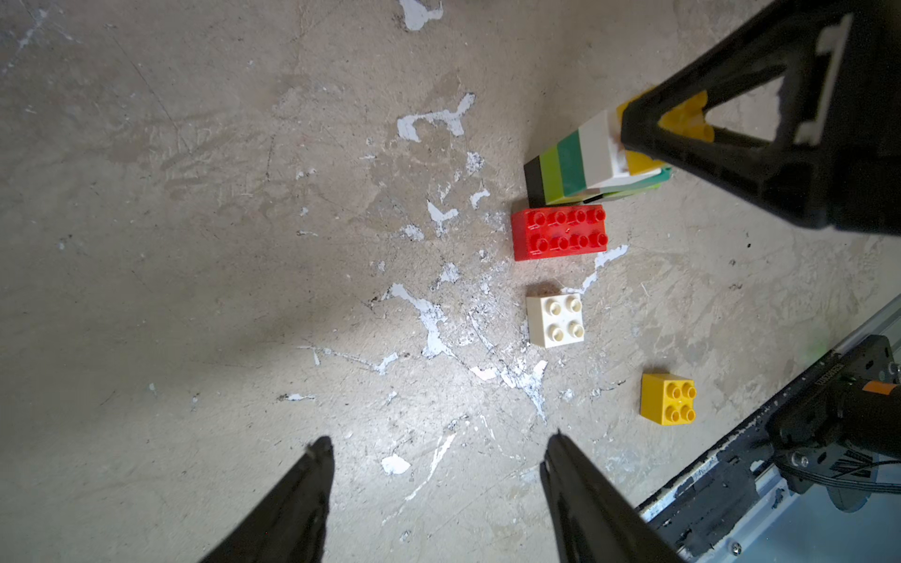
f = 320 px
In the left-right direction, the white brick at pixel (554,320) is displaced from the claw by 7.3 centimeters to the right.
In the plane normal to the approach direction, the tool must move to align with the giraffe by 7.4 centimeters to the right and 5.8 centimeters up.
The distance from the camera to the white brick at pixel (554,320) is 21.2 centimeters.
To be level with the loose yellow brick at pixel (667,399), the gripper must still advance 11.2 centimeters.
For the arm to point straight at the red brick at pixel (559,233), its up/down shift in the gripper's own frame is 1.5 centimeters up.
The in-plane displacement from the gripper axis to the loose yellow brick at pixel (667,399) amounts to 16.8 centimeters to the right and 9.8 centimeters down.
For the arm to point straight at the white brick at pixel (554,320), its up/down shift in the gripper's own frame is 3.2 centimeters down.
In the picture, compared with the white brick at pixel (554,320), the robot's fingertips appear lower.
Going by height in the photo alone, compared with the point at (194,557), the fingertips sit higher.
